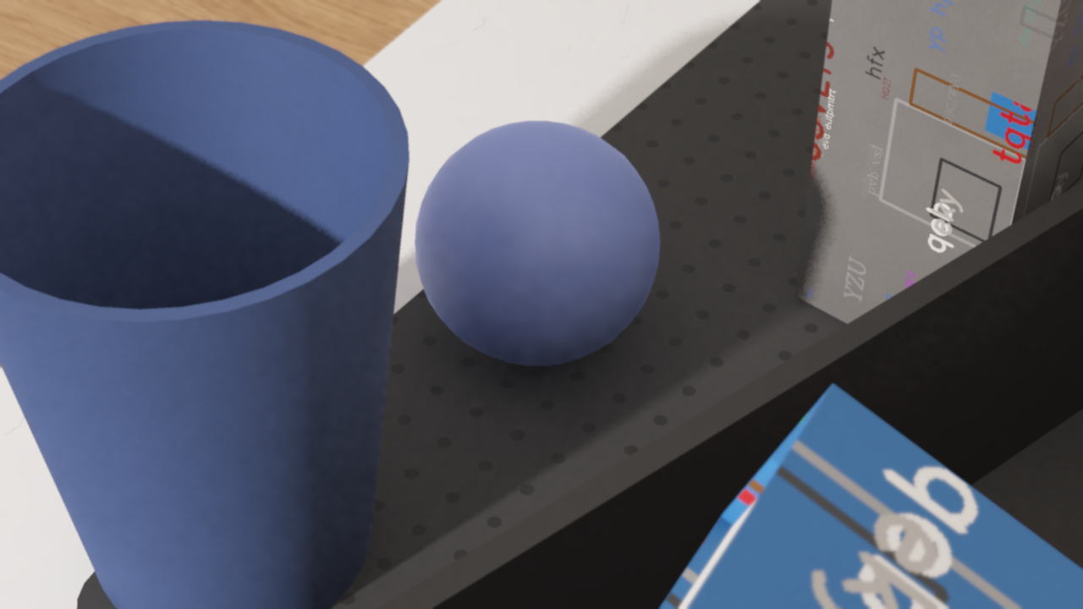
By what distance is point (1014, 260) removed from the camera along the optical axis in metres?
0.388

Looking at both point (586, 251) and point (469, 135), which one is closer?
point (586, 251)

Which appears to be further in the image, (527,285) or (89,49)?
(527,285)

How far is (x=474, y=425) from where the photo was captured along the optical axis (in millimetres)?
454

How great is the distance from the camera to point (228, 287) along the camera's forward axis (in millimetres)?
423

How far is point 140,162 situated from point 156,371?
0.254 feet

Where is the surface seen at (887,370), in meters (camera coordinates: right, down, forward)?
(0.067, 0.013, 0.380)

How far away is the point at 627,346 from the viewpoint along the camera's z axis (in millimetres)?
473

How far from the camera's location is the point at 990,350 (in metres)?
0.404

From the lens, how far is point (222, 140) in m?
0.401

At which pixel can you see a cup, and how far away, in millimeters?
(233,390), 344 millimeters

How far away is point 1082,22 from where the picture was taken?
0.402 m

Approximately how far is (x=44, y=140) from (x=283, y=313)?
8.0cm

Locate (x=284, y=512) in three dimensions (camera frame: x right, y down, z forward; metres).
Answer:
(-0.049, 0.040, 0.378)

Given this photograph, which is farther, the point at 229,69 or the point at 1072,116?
the point at 1072,116

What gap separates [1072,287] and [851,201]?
0.061m

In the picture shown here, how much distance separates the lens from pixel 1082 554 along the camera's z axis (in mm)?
423

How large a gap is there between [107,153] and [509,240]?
0.290 feet
